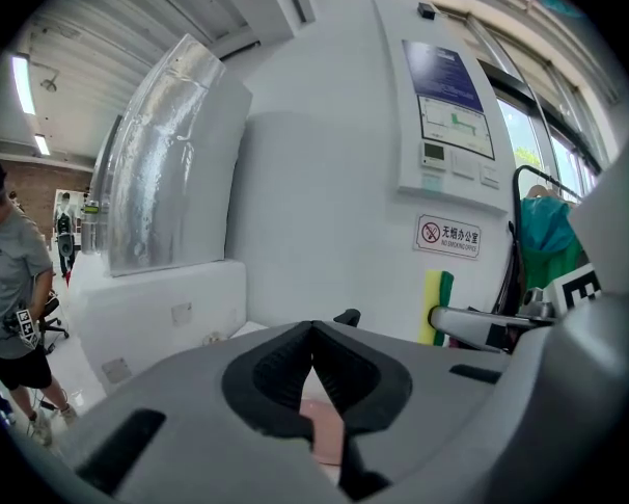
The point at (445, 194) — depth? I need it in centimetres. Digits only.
38.5
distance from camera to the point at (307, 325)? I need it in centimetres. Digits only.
10.1
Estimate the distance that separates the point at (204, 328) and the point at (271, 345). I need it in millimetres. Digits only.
459
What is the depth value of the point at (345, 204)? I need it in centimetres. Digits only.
49.5
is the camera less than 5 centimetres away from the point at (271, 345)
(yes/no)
No.
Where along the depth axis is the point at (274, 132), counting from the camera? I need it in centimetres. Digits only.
53.1
